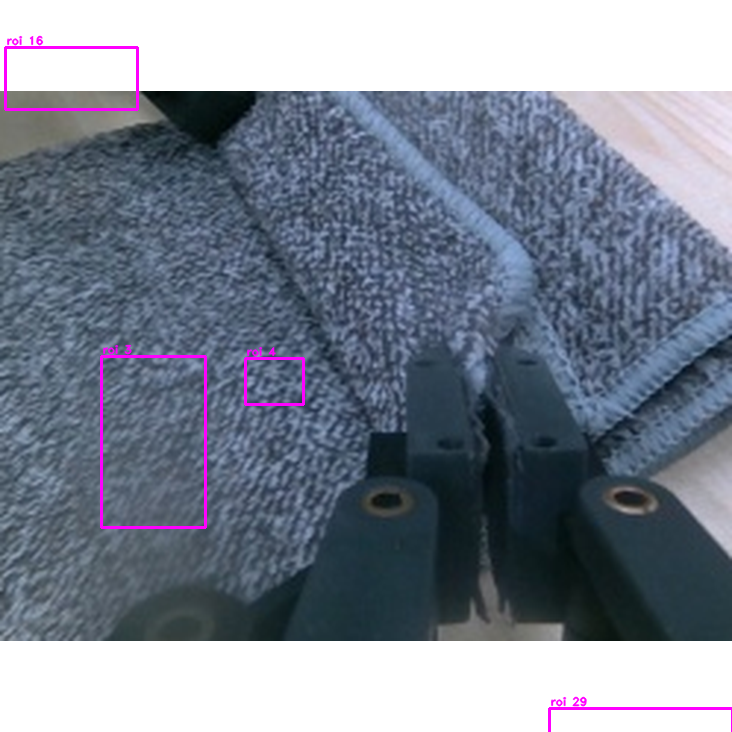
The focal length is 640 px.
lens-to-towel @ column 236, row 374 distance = 11.4 cm
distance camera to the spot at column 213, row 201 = 16.4 cm
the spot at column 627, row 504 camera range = 6.7 cm
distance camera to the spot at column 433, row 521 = 6.5 cm
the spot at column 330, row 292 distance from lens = 12.1 cm
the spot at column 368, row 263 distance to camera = 11.9 cm
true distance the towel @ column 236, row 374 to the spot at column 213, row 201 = 6.8 cm
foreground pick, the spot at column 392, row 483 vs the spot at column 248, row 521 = The spot at column 392, row 483
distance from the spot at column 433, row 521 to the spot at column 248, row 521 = 3.9 cm
